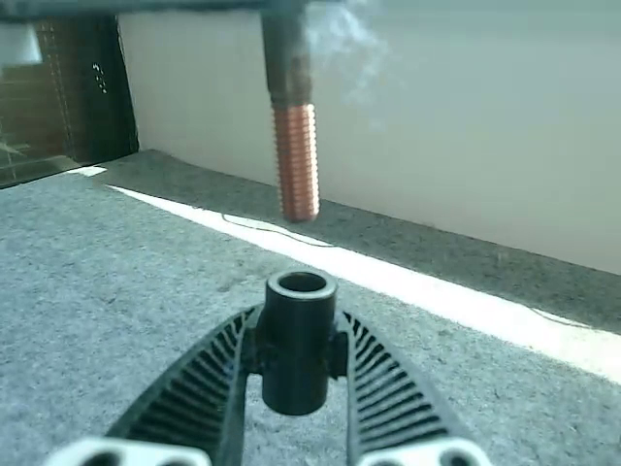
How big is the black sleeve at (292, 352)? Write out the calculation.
Real span ≈ 4.0 cm
Edge pixels: (286, 414), (301, 269)
Apparent span = sqrt((301 - 286)^2 + (414 - 269)^2) = 146 px
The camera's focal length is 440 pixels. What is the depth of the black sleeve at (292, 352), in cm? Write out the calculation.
Distance from the camera = focal length * real span / apparent span = 440 * 4.0 / 146 = 12.1 cm
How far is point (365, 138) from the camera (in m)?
0.515
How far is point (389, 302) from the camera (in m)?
0.377
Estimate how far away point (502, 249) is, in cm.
46.3
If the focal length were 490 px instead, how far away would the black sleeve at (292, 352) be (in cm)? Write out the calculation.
Distance from the camera = focal length * real span / apparent span = 490 * 4.0 / 146 = 13.4 cm
